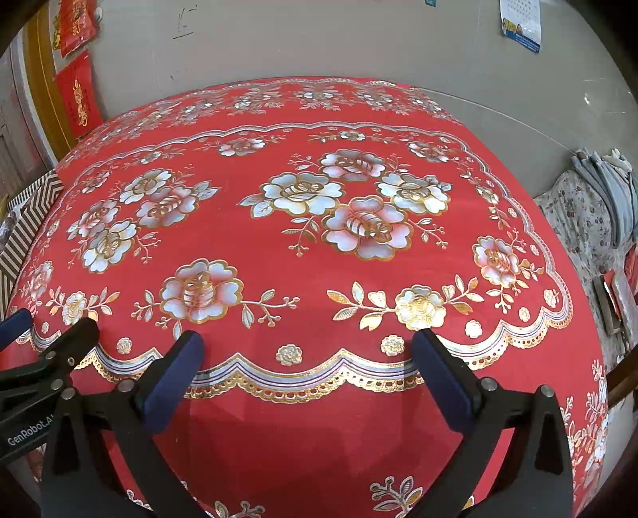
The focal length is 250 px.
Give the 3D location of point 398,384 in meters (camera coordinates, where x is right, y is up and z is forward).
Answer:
(0.044, -0.058, 0.100)

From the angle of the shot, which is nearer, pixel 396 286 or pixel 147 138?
pixel 396 286

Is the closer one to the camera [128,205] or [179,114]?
[128,205]

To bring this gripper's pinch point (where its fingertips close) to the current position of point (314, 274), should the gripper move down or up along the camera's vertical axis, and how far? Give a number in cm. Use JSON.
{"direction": "up", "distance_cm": 2.9}

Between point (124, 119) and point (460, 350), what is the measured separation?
683 mm

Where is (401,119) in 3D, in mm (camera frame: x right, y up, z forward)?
(132, 196, 281)

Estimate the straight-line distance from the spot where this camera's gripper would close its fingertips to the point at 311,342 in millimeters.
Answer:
15

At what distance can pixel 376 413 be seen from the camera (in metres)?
0.09

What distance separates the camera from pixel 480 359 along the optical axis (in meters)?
0.10

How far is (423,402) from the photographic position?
93mm

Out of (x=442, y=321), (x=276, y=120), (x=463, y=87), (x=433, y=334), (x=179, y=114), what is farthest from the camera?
(x=463, y=87)

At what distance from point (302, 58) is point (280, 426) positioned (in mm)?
609

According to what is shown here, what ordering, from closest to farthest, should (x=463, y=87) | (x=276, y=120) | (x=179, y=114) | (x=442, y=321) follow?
(x=442, y=321) → (x=276, y=120) → (x=179, y=114) → (x=463, y=87)

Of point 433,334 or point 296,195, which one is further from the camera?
point 296,195

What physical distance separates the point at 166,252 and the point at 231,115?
0.801ft

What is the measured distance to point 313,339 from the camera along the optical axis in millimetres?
115

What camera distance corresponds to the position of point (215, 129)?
263 mm

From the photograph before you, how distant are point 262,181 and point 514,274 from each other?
0.691ft

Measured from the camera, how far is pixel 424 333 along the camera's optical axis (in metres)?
0.10

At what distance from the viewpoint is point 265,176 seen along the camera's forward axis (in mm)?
193

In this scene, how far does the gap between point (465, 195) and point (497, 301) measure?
0.347ft

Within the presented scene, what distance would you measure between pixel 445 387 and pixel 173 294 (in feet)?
0.47

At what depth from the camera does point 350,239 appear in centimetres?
15.2

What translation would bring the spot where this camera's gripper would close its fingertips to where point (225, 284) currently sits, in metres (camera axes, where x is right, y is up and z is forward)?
(-0.047, 0.023, 0.004)

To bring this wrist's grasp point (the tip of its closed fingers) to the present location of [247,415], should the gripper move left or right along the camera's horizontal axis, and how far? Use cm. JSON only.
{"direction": "left", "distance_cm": 2.8}

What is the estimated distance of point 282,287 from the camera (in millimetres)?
132

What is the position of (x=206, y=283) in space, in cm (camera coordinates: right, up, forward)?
(-5.8, -1.3, 13.4)
